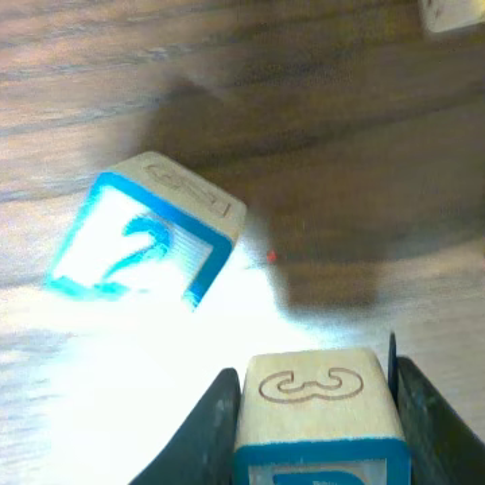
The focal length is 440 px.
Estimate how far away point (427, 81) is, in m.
0.110
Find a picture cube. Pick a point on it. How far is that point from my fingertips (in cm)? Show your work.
Where the fingertips would meet: at (304, 401), depth: about 9.5 cm
Picture cube: at (150, 243), depth: about 8.8 cm
Forward = object depth - fingertip depth = 8.8 - 9.5 = -0.7 cm
Right of the fingertips: about -3.1 cm
Down from the fingertips: about -3.4 cm
Straight-line distance = sqrt(forward^2 + right^2 + down^2) = sqrt((-0.7)^2 + (-3.1)^2 + (-3.4)^2) = 4.7 cm
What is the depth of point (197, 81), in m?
0.107
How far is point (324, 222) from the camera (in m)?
0.120
